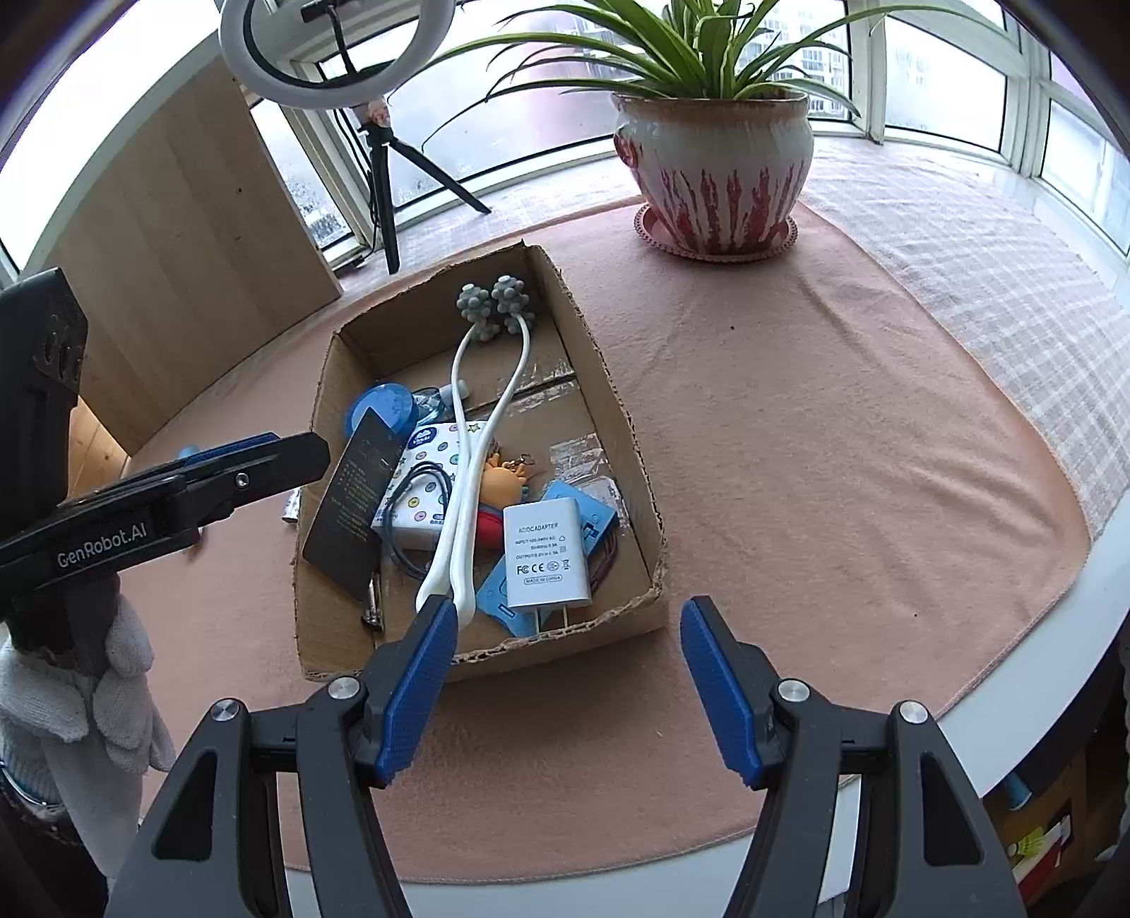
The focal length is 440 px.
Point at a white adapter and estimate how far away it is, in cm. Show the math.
Pixel: (544, 553)
Endpoints: (539, 500), (550, 611)
Size in pixels = √((550 - 539)² + (611 - 500)²) = 112 px
Actual size ≈ 5.0 cm
Distance from the camera = focal length × actual size / size in pixels = 440 × 5.0 / 112 = 19.6 cm
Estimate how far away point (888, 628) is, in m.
0.164
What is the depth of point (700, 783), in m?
0.156
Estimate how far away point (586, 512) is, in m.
0.215
